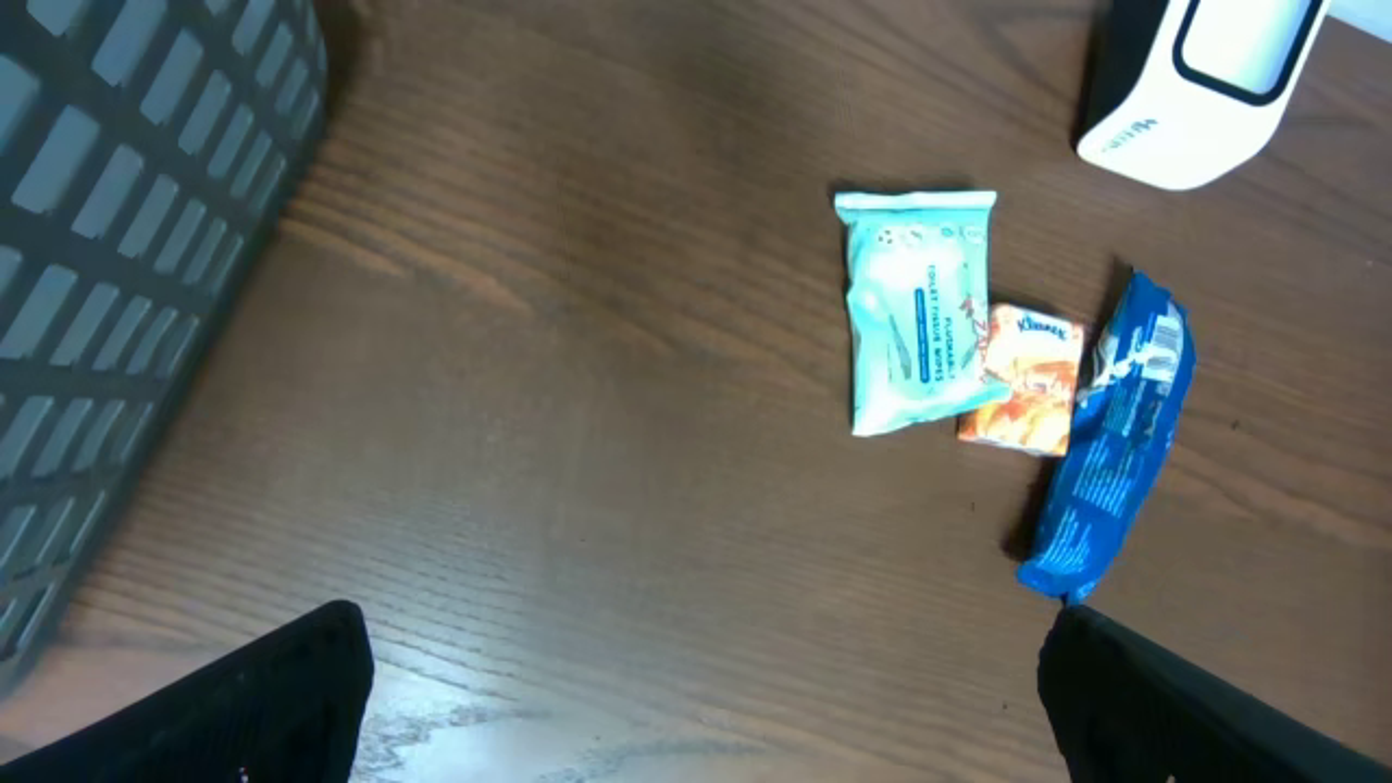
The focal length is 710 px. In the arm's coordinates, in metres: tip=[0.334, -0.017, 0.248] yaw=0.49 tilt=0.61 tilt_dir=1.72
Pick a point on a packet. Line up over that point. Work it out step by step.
Packet: at (916, 242)
Going straight down, the gripper lands at: (577, 520)
Offset right in the image ≈ 0.168 m
Offset up in the image ≈ 0.144 m
Image right, in the arm's axes = (cos(yaw), sin(yaw)) = (cos(0.49), sin(0.49)) = (0.882, 0.471)
Image up, in the arm's axes = (-sin(yaw), cos(yaw)) = (-0.471, 0.882)
Move = offset right × image right + offset up × image up = 0.168 × (0.882, 0.471) + 0.144 × (-0.471, 0.882) = (0.080, 0.206) m
Goal = tip + move = (0.334, -0.017) + (0.080, 0.206) = (0.414, 0.189) m
Length of the move = √(0.080² + 0.206²) = 0.221 m
Lined up before the move (within 0.02 m)? 0.221 ≥ 0.02, so no
